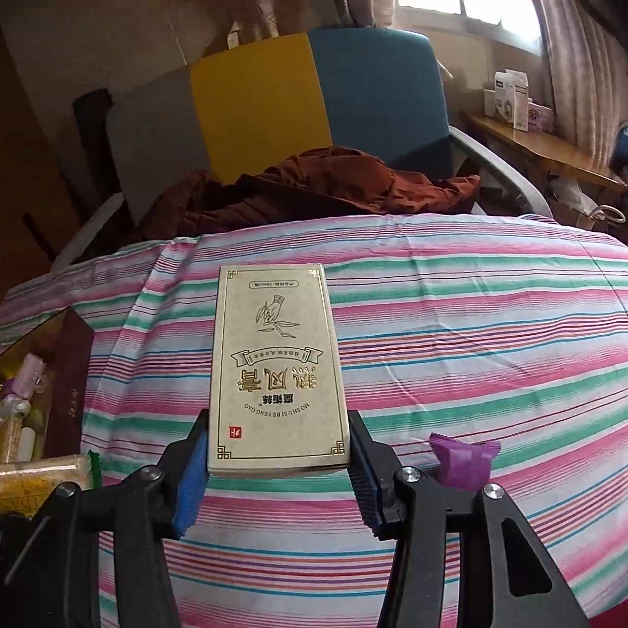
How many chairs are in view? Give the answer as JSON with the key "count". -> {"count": 1}
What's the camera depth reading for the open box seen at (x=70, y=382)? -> 0.277 m
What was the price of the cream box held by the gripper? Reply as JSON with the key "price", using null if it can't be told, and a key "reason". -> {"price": null, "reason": "The photo can't show what the box cost."}
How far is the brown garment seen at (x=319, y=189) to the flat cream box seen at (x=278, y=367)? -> 0.449 m
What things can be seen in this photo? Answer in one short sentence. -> A gripper, a cream box, a striped cloth, a small purple packet, a box of small items, a chair with a reddish-brown cloth on it, and a wooden table with boxes by a curtain.
